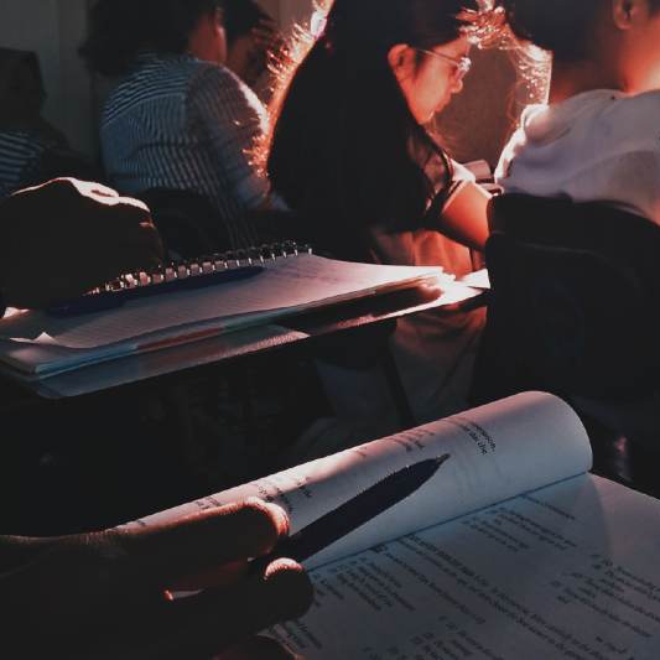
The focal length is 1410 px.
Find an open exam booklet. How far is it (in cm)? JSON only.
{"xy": [551, 560], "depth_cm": 60.7}
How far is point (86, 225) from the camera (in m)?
0.84
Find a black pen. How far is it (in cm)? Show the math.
Position in the image: (354, 513)
Endpoints: (263, 567), (448, 456)
Apparent span = √((448 - 263)² + (567 - 456)²) = 216 px
True span ≈ 8.9 cm
Depth = focal length · true span / apparent span = 1410 · 8.9 / 216 = 58.1 cm
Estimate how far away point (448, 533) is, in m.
0.64
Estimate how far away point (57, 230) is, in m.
0.83
